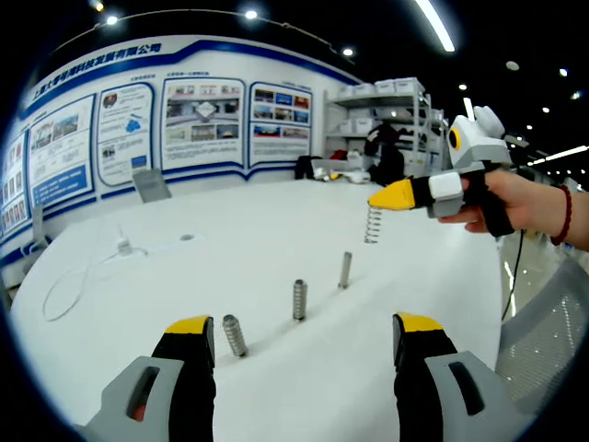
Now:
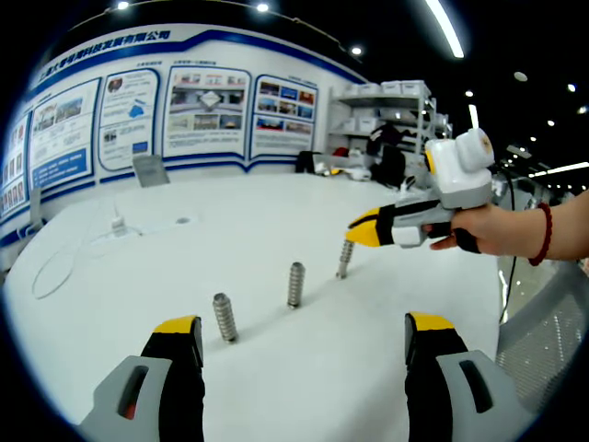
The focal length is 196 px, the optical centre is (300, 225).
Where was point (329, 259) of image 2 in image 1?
[330, 270]
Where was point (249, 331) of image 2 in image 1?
[258, 345]
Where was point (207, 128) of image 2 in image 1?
[205, 139]
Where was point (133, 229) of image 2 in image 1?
[139, 249]
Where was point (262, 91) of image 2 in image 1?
[257, 99]
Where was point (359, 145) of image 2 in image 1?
[357, 146]
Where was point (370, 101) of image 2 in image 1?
[365, 102]
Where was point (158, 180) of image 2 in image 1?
[159, 194]
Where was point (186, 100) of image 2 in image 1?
[182, 112]
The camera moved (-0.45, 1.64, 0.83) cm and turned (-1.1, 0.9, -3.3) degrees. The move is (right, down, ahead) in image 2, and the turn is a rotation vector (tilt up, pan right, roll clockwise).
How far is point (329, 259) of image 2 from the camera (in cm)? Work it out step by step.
Same point in image 1: (330, 270)
Lens distortion: small
Without the rotation = (330, 270) rotated by (1.1, -0.9, 3.3) degrees = (324, 268)
Disparity in y = 268 - 259 = 9 px, too small to triangulate
Estimated depth ≈ 32.1 cm
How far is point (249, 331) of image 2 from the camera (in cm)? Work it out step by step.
Same point in image 1: (258, 345)
Lens distortion: too large to triangulate
Estimated depth ≈ 17.5 cm
